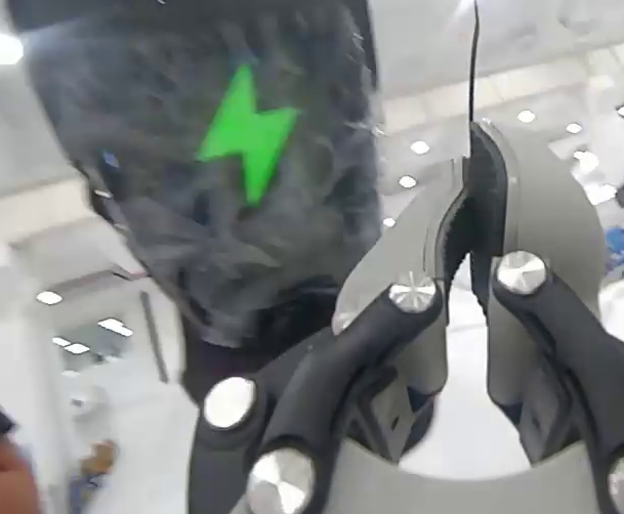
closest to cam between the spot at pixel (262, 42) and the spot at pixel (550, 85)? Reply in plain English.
Out of the spot at pixel (262, 42) and the spot at pixel (550, 85), closest to the camera is the spot at pixel (262, 42).
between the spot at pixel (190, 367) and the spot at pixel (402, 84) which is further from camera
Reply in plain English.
Of the spot at pixel (190, 367) and the spot at pixel (402, 84), the more distant from the viewpoint is the spot at pixel (402, 84).
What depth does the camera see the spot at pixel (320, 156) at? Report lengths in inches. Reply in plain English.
From the lens, the spot at pixel (320, 156) is about 9.4 inches away.
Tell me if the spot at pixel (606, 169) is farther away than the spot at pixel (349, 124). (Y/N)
Y.
